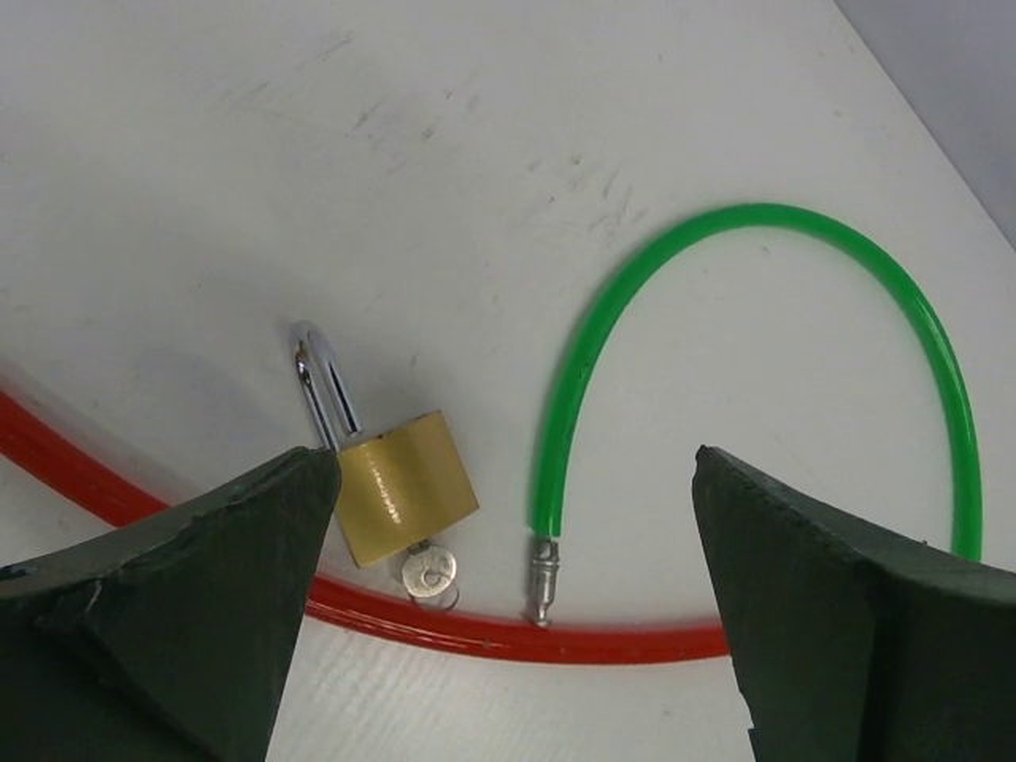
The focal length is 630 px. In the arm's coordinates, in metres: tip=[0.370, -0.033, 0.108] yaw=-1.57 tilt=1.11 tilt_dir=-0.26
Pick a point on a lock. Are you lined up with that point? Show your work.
Lock: pixel (407, 488)
Going straight down, the gripper lands at: (411, 471)
Error right in the image ≈ -0.001 m
Error up in the image ≈ -0.005 m
Image right, in the arm's axes = (cos(yaw), sin(yaw)) = (cos(-1.57), sin(-1.57)) = (0.001, -1.000)
Image up, in the arm's axes = (-sin(yaw), cos(yaw)) = (1.000, 0.001)
Move = error right · image right + error up · image up = -0.001 · (0.001, -1.000) + (-0.005) · (1.000, 0.001) = (-0.005, 0.001) m
Target = tip + move = (0.370, -0.033) + (-0.005, 0.001) = (0.365, -0.032) m
Distance to move = √((-0.005)² + 0.001²) = 0.005 m
Lined up (within 0.02 m)? 0.005 < 0.02, so yes
